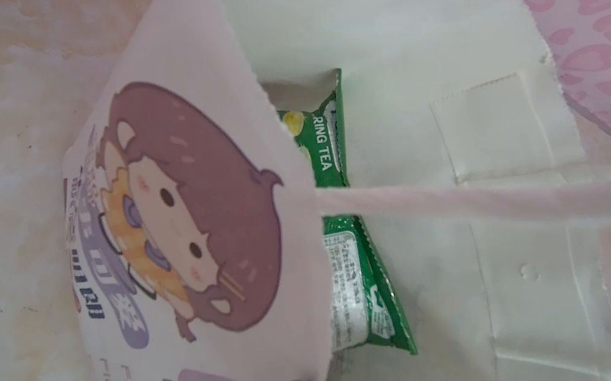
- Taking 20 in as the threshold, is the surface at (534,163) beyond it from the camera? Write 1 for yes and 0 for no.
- 0
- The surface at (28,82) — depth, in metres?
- 0.292 m
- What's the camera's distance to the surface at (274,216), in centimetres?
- 8.5 cm
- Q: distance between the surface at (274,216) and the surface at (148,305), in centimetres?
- 8.0 cm
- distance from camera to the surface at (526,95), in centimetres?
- 15.7 cm
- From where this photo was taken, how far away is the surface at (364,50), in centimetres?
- 16.7 cm
